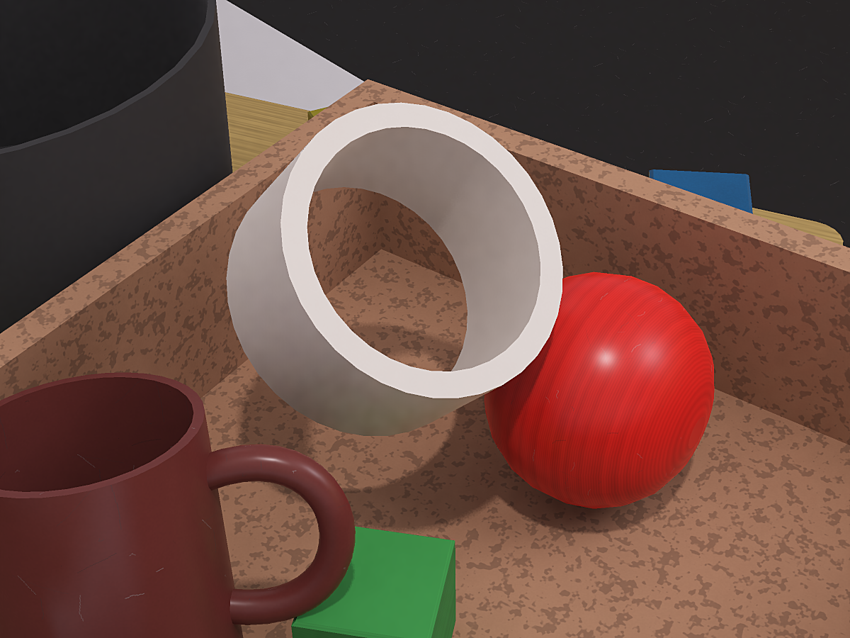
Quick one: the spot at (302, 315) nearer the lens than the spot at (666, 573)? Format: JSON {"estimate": true}
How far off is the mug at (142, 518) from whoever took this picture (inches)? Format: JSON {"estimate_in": 13.7}
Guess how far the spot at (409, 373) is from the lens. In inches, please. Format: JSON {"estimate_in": 15.3}
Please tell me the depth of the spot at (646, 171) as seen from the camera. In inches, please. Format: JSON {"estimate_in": 90.9}
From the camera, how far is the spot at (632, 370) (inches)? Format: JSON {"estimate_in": 16.7}
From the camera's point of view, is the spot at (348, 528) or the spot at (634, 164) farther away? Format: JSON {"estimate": "spot at (634, 164)"}
